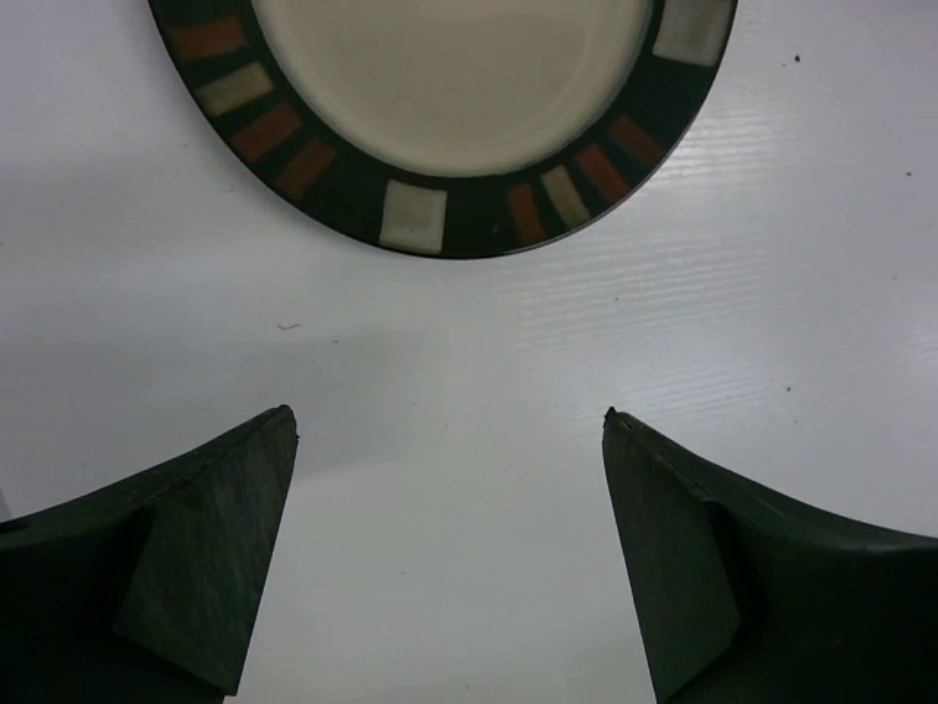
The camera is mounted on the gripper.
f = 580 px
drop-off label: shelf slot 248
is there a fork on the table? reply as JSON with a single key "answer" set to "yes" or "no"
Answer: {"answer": "no"}
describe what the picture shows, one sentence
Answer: A wrist camera view looks down past two dark gripper fingers at a white surface, with part of a cream plate with a dark patterned rim at the top.
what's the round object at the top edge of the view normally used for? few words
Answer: serving or eating food
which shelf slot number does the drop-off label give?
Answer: The label gives shelf slot 248.
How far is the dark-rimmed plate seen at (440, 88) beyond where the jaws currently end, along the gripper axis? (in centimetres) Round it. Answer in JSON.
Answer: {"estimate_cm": 15}
